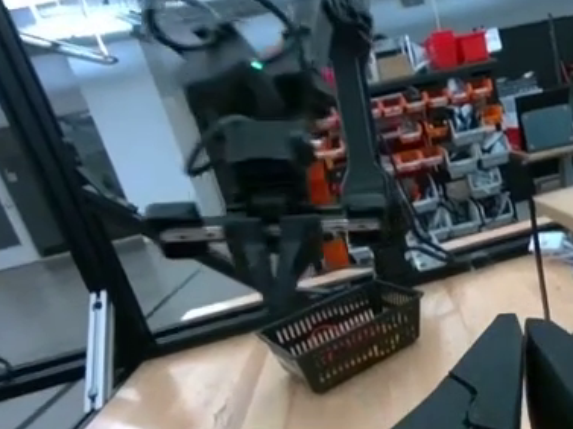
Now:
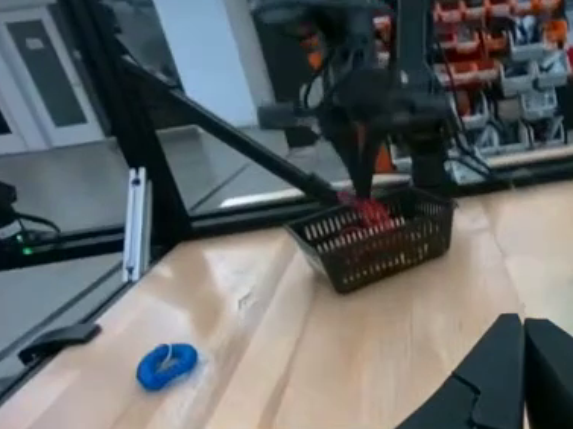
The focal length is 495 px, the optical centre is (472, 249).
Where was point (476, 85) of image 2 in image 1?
[424, 171]
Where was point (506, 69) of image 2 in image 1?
[451, 153]
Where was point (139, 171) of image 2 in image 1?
[100, 294]
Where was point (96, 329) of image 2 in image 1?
out of view
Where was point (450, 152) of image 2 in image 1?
[409, 243]
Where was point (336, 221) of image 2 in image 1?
[307, 321]
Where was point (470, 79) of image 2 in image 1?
[417, 166]
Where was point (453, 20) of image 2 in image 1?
[395, 114]
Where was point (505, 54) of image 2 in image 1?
[448, 140]
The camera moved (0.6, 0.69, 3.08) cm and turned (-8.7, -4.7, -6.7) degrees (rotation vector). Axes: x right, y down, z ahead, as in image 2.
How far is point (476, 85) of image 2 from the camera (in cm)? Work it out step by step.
Same point in image 1: (424, 171)
Lens distortion: small
Without the rotation = (424, 171) rotated by (8.7, 4.7, 6.7) degrees = (478, 89)
Parallax in y = 89 - 85 = 4 px, too small to triangulate
Depth: about 207.1 cm
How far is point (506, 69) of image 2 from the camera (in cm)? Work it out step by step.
Same point in image 1: (451, 153)
Lens distortion: small
Without the rotation = (451, 153) rotated by (8.7, 4.7, 6.7) degrees = (508, 73)
Parallax in y = 73 - 69 = 4 px, too small to triangulate
Depth: about 204.2 cm
